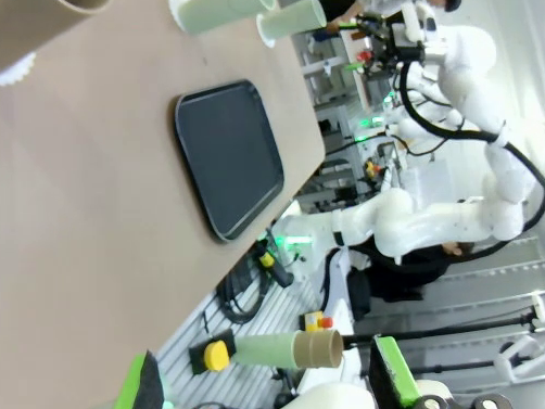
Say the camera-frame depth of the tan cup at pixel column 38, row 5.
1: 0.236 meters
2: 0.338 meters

1

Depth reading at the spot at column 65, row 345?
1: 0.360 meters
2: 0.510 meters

1

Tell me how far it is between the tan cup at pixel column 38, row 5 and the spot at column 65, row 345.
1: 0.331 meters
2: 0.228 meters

1

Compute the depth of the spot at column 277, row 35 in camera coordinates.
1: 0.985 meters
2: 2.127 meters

1

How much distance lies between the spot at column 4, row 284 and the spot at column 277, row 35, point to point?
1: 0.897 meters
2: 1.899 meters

1

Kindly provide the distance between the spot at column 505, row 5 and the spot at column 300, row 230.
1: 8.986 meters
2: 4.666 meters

2

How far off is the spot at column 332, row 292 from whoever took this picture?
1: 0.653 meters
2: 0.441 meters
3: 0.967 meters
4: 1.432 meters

4

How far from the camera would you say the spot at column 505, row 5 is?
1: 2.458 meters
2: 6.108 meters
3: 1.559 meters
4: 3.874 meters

4

